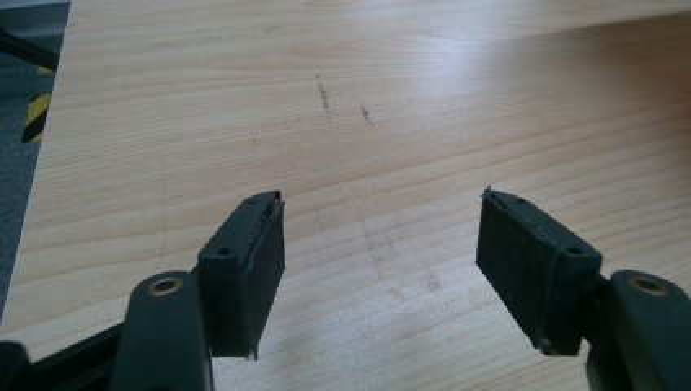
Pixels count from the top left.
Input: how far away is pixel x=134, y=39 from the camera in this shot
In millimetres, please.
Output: 232 millimetres from the camera.
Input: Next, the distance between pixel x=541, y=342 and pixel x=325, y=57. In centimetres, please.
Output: Roughly 20.5 centimetres in a straight line.
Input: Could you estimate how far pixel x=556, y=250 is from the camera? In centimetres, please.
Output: 7.1 centimetres or so.
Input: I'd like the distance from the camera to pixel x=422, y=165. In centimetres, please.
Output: I'd estimate 18.8 centimetres.
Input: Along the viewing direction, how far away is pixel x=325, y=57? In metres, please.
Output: I'd estimate 0.231 metres.
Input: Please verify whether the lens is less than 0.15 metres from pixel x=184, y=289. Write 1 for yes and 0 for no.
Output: 1
